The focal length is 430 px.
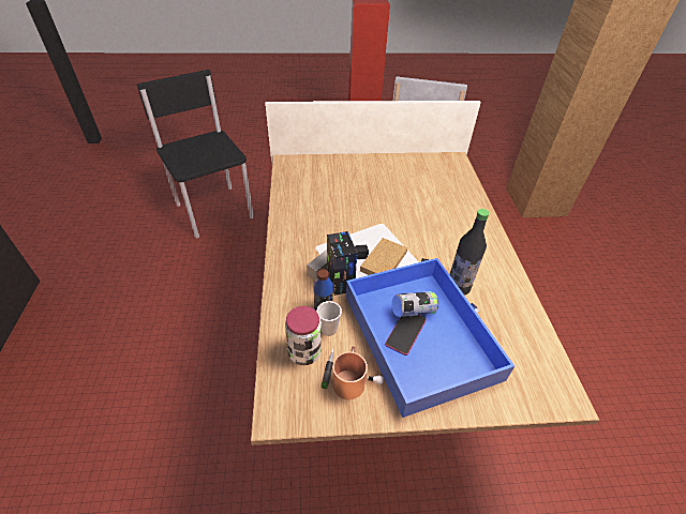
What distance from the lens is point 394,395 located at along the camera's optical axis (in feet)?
3.486

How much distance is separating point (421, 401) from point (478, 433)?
1.090 m

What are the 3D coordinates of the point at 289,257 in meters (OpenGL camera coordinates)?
(-0.176, -0.002, -1.420)

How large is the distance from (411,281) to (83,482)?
155.9cm

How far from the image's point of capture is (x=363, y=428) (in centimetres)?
102.4

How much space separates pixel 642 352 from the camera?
223.6cm

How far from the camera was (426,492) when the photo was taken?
1740 millimetres

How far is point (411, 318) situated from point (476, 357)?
205mm

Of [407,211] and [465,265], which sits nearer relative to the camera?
[465,265]

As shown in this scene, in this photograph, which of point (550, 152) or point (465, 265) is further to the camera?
point (550, 152)

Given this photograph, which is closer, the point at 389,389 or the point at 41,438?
the point at 389,389

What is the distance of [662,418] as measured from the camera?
6.522 ft

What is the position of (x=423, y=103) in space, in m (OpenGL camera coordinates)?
(0.327, 0.622, -1.735)

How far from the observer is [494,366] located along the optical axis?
114.6 centimetres

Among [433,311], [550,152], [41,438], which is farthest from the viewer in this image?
[550,152]

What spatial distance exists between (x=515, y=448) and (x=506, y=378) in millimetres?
980

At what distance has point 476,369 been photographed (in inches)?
44.89

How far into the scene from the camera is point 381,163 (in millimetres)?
1830

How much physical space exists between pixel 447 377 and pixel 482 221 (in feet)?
1.387

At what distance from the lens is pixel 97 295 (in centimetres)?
240.6

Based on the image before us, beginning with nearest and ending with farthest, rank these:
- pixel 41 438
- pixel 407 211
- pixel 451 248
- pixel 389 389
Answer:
1. pixel 389 389
2. pixel 451 248
3. pixel 407 211
4. pixel 41 438

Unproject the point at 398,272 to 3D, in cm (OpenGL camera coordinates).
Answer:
(16.7, -4.7, -130.1)

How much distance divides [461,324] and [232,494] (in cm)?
118.6
